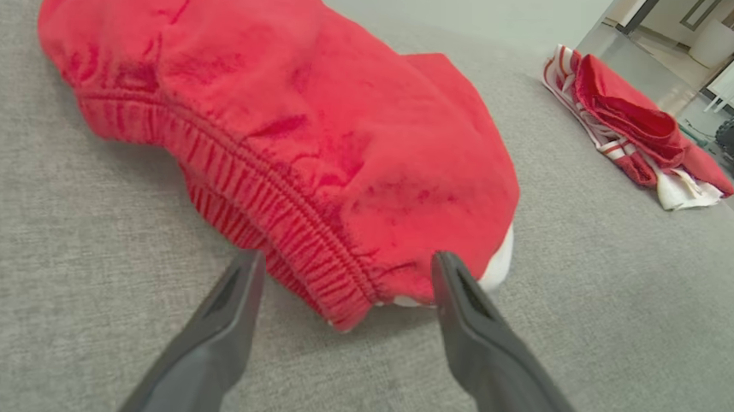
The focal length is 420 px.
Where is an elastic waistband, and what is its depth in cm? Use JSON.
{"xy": [265, 196], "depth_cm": 12.0}
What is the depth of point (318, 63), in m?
0.151
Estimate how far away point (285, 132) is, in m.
0.126
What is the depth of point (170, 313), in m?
0.128
